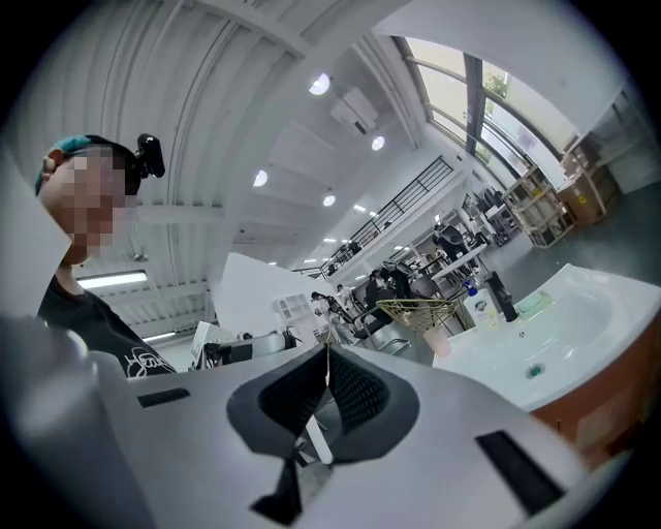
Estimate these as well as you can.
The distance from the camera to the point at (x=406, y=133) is 4500 mm.
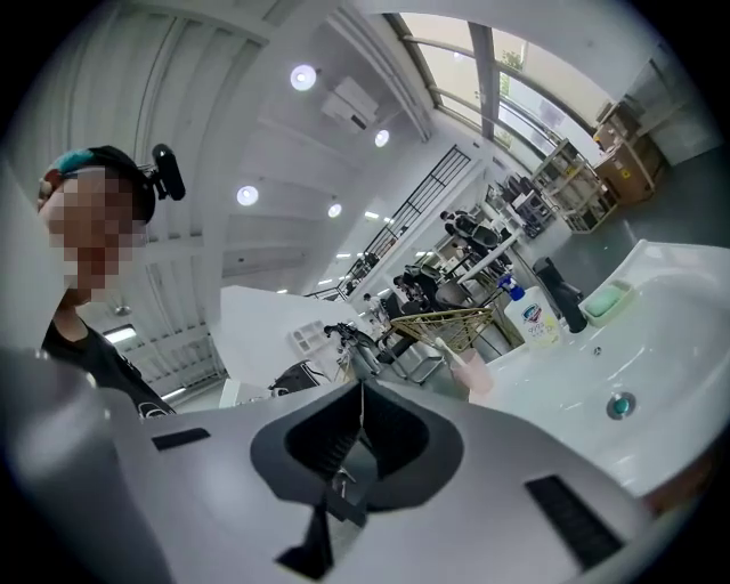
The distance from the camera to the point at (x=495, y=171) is 3548 mm.
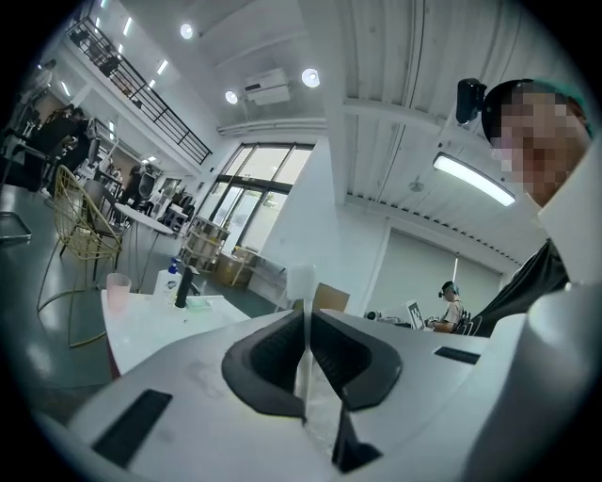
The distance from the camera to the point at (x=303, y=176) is 3275 mm.
